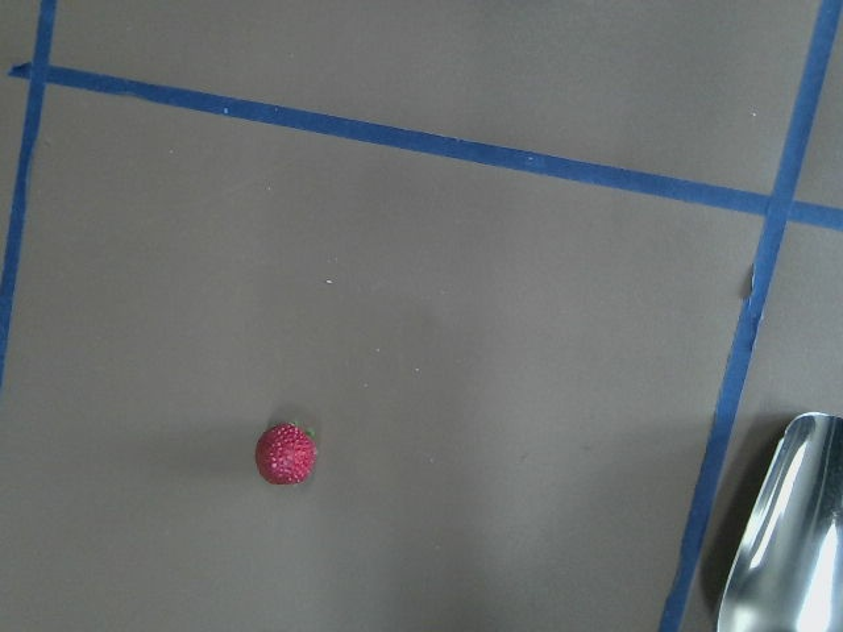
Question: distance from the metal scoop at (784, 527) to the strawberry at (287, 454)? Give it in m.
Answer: about 0.245 metres

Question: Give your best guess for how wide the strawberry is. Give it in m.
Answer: about 0.031 metres

